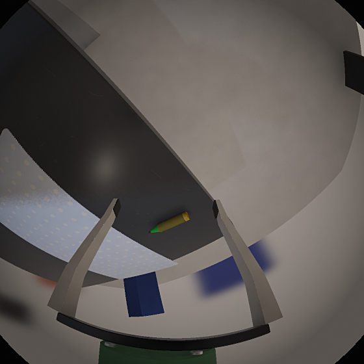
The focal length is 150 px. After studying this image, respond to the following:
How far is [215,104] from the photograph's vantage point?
95.8 centimetres

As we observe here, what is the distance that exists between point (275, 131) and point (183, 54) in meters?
1.15

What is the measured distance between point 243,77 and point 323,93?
1372 millimetres

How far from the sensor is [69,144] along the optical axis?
137 millimetres

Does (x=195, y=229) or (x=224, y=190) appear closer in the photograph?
(x=195, y=229)

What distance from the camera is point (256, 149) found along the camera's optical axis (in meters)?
1.35

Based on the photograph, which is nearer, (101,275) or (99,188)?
(99,188)

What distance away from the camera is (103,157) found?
6.43 inches

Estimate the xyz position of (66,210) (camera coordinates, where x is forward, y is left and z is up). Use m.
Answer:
(0.198, 0.201, -0.049)

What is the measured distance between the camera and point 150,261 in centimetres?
42.0

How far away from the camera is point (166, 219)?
0.919 feet

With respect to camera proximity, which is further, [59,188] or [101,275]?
[101,275]

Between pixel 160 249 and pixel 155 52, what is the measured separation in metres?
0.99

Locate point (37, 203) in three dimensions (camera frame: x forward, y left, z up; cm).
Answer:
(17.0, 25.5, -3.8)

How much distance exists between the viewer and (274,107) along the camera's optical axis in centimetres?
106.0

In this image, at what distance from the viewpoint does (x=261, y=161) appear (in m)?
1.49

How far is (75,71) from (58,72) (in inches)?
0.85
